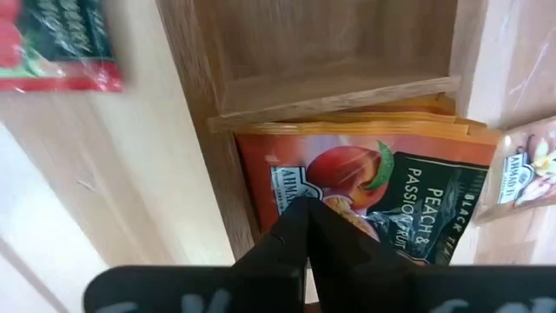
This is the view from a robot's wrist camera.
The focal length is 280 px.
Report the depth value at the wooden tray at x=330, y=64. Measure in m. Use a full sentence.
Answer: From the lens, the wooden tray at x=330, y=64 is about 0.113 m away.
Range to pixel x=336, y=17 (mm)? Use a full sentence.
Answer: The camera sees pixel x=336, y=17 at a depth of 106 mm.
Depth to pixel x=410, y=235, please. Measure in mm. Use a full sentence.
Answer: The distance between the lens and pixel x=410, y=235 is 97 mm.
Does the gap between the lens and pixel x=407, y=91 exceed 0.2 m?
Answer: nope
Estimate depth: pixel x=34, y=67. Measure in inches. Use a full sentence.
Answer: In camera coordinates, pixel x=34, y=67 has a depth of 4.1 in.
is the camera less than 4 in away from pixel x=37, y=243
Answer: nope
